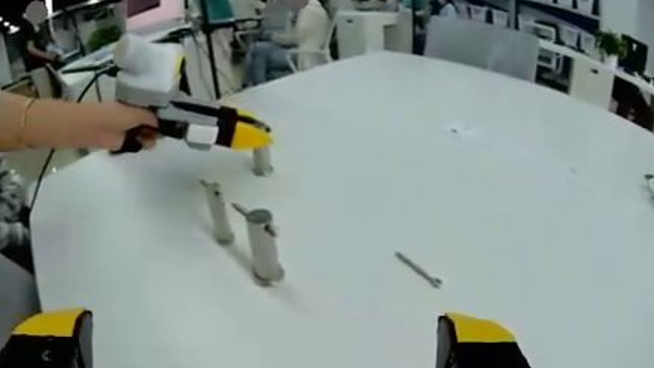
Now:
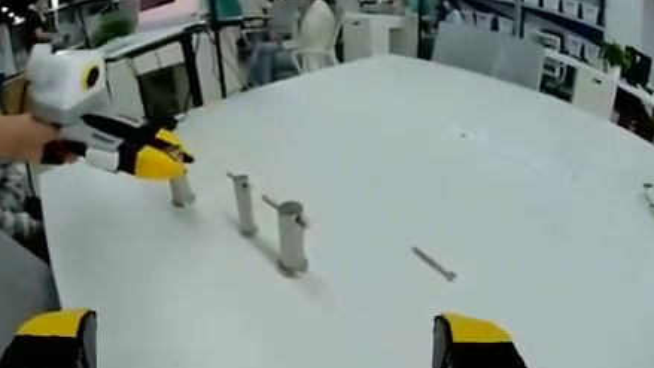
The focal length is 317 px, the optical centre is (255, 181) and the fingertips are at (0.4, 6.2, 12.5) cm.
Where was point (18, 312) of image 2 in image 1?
[5, 321]
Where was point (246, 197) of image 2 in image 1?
[219, 204]
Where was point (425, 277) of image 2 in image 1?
[408, 284]
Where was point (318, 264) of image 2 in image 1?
[294, 272]
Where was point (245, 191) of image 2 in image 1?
[217, 198]
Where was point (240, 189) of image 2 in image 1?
[213, 197]
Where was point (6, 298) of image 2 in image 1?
out of view
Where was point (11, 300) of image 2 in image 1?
out of view
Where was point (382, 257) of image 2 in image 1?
[362, 263]
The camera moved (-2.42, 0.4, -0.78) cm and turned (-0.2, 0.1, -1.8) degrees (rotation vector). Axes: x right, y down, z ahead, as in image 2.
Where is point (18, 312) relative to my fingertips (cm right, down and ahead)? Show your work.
In image 1: (5, 321)
Lens distortion: too large to triangulate
Estimated depth: about 20.9 cm
Right of the camera: about -21.5 cm
Down from the camera: about 11.9 cm
From the fingertips = (right, down, depth) - fingertips = (-21.5, 11.9, 20.9) - (0.4, 6.2, 12.5) = (-21.9, 5.7, 8.4) cm
Would closing now pinch that exact spot? no
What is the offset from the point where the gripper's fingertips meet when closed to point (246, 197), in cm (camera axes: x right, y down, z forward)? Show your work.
In image 1: (219, 204)
Lens distortion: small
With the camera's turn undone = (219, 204) rotated by (0.2, -0.1, 1.8) degrees = (218, 202)
Disparity in x = 218 - 246 = -28 px
Pixels from centre = 218 - 255 = -37 px
Depth = (focal length * move right - pixels from centre * move ahead) / disparity = (317 * (-2.42) - (-37) * (-0.78)) / (-28) = (-767.14 - 28.86) / (-28) = -796 / (-28) = 28.4 cm
Right of the camera = (x - centre x) * depth / focal length = (246 - 255) * 28.4 / 317 = -0.8 cm
Down from the camera = (y - centre y) * depth / focal length = (197 - 181) * 28.4 / 317 = 1.4 cm
From the fingertips = (right, down, depth) - fingertips = (-0.8, 1.4, 28.4) - (0.4, 6.2, 12.5) = (-1.2, -4.8, 15.9) cm
Would closing now pinch that exact spot? no
